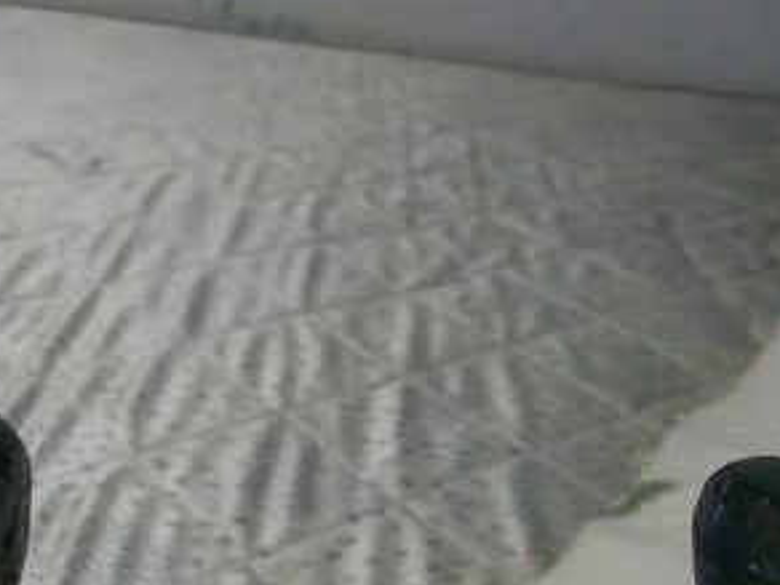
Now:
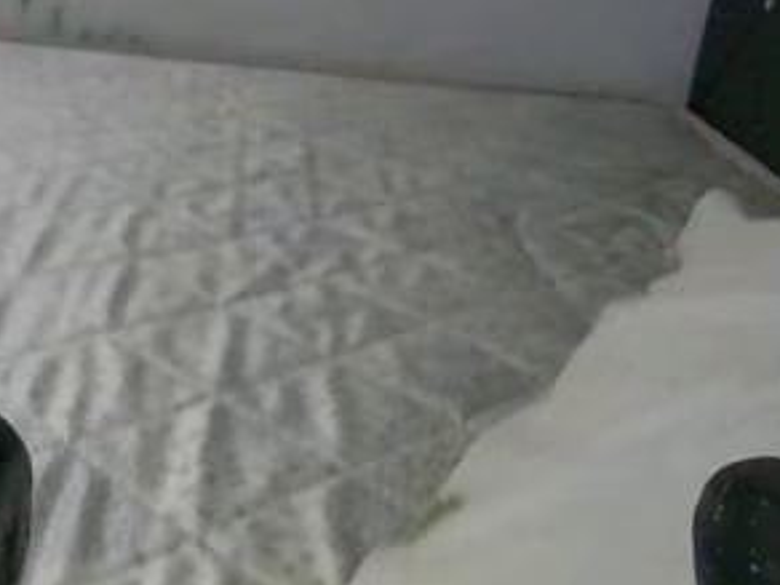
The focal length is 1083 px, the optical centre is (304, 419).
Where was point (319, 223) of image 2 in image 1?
[486, 216]
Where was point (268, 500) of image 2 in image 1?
[459, 474]
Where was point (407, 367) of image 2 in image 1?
[576, 359]
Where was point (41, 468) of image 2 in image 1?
[259, 434]
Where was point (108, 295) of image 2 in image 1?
[301, 278]
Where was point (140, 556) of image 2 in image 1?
[351, 516]
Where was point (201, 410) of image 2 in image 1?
[393, 389]
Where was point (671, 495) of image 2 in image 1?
out of view
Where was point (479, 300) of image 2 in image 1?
[641, 298]
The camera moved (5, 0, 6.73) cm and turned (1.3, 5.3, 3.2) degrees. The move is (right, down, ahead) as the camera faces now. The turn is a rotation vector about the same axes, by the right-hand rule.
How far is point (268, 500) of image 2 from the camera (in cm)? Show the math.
Match in image 1: (459, 474)
Lens distortion: small
With the camera's turn undone = (459, 474) rotated by (-1.3, -5.3, -3.2) degrees = (361, 492)
Shift in x = 361 − 268 = 93 px
Pixels from centre = 361 − 304 = 57 px
Depth = (focal length × move right − pixels from centre × move ahead) ÷ shift = (1083 × 5 − 57 × 6.73) ÷ 93 = (5415 − 383.61) ÷ 93 = 5031.39 ÷ 93 = 54.1 cm
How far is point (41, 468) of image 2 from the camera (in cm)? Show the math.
Match in image 1: (259, 434)
Lens distortion: small
With the camera's turn undone = (259, 434) rotated by (-1.3, -5.3, -3.2) degrees = (160, 464)
Shift in x = 160 − 41 = 119 px
Pixels from centre = 160 − 304 = -144 px
Depth = (focal length × move right − pixels from centre × move ahead) ÷ shift = (1083 × 5 − (-144) × 6.73) ÷ 119 = (5415 − (-969.12)) ÷ 119 = 6384.12 ÷ 119 = 53.6 cm
